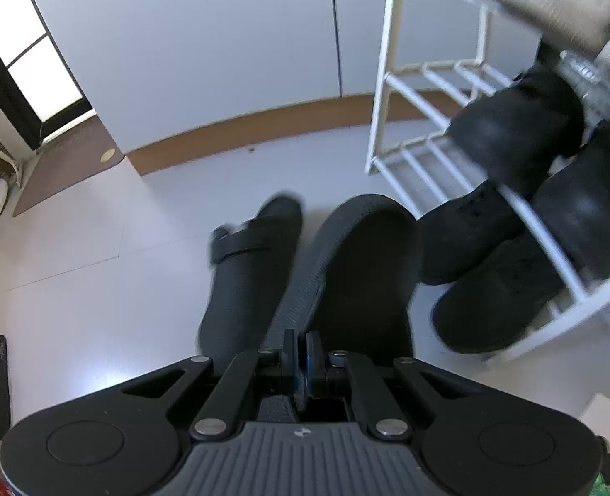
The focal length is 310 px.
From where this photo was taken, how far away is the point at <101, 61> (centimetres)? 33.0 centimetres
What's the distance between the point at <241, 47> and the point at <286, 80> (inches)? 3.7 inches
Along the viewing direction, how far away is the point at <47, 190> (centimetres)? 67.0 centimetres
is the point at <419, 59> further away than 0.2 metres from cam Yes
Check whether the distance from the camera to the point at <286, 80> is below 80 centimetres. Yes
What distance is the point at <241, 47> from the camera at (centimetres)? 37.9 centimetres
